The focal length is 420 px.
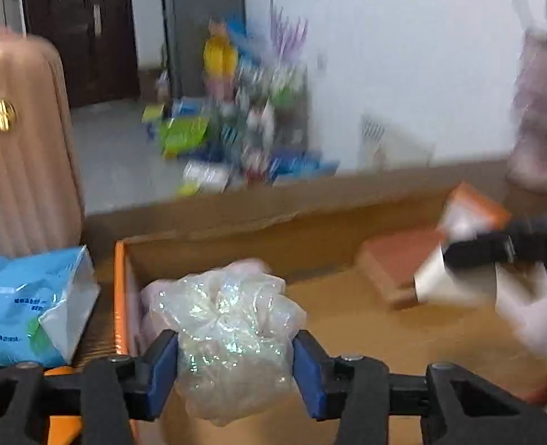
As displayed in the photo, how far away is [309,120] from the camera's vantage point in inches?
81.09

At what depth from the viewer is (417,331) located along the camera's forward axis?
0.324 metres

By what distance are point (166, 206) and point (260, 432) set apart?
0.342 meters

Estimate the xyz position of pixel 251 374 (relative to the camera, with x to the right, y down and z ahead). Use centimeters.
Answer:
(-0.7, 5.2, 13.8)

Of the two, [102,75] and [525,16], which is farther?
[102,75]

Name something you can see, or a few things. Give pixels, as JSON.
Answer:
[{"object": "crinkly clear plastic bag", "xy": [228, 328]}]

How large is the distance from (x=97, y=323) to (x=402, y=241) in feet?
0.943

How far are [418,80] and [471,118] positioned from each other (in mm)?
256

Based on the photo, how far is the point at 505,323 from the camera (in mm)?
324

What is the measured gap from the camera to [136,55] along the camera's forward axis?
4.145m

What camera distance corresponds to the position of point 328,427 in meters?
0.250

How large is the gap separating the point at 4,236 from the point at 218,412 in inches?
12.56

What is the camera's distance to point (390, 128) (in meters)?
1.405

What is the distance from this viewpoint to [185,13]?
2.589 metres

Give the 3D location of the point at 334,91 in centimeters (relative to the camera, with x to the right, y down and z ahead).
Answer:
(27.0, -56.3, 173.6)

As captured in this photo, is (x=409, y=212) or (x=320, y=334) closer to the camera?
(x=320, y=334)

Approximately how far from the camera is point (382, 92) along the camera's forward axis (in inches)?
55.27

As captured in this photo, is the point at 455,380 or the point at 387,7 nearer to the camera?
the point at 455,380
